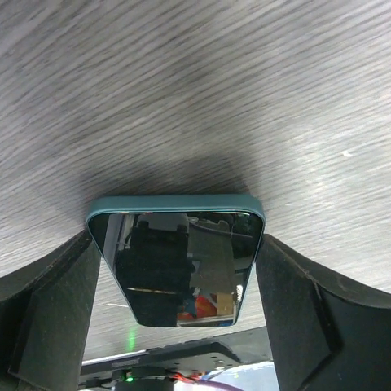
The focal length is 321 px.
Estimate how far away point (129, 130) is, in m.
0.103
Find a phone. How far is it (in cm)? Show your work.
Location: (175, 269)
Edge pixels: (105, 262), (254, 260)
Apparent size = √((254 - 105)² + (262 - 260)²) = 149 px
Real size ≈ 6.6 cm
Depth = focal length · real size / apparent size = 321 · 6.6 / 149 = 14.2 cm
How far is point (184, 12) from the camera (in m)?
0.076
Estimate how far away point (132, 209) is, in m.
0.121
